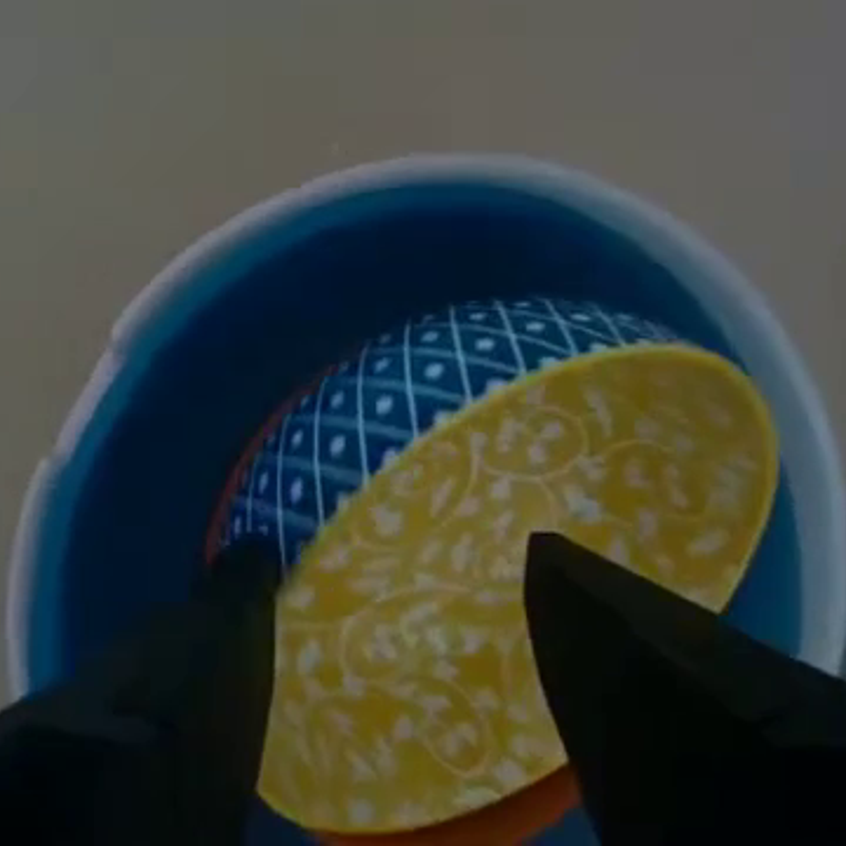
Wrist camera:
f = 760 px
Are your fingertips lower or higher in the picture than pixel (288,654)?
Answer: higher
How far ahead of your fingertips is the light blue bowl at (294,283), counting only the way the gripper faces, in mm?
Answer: approximately 71 mm
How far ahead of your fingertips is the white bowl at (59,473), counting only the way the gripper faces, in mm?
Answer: approximately 33 mm
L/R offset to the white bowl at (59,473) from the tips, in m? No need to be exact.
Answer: left 0.06 m
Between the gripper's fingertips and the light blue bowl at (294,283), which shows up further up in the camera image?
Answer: the light blue bowl at (294,283)
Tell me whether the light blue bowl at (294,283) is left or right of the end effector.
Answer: left
